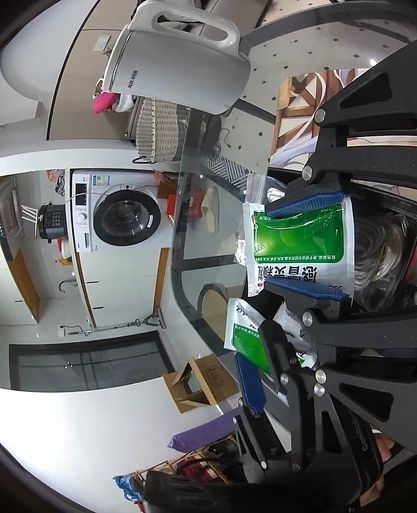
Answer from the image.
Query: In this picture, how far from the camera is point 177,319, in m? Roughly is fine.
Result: 1.8 meters
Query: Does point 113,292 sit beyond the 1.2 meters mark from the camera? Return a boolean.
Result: true
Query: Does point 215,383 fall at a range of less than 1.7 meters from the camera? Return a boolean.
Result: true
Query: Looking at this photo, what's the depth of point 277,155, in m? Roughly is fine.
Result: 0.2 meters
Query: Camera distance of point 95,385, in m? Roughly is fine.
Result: 1.3 meters
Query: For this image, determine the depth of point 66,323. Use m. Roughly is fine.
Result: 1.7 meters
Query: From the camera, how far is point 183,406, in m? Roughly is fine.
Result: 1.0 meters
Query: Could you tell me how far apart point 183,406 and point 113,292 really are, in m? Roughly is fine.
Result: 1.2 meters
